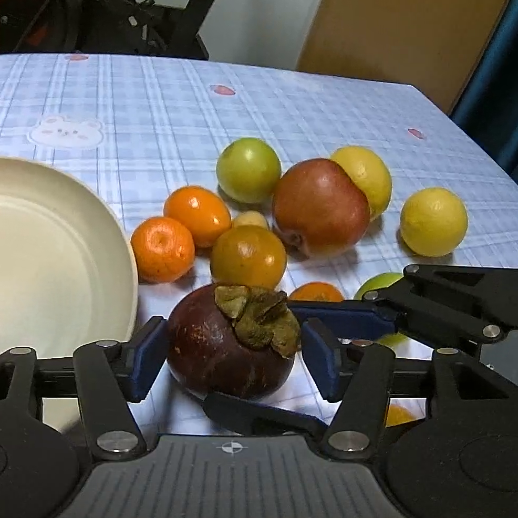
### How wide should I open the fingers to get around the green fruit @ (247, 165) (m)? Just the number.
0.044

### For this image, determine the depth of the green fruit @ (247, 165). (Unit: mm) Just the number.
266

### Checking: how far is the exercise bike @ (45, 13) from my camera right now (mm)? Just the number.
954

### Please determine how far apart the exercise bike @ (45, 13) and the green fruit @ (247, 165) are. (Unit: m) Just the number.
1.087

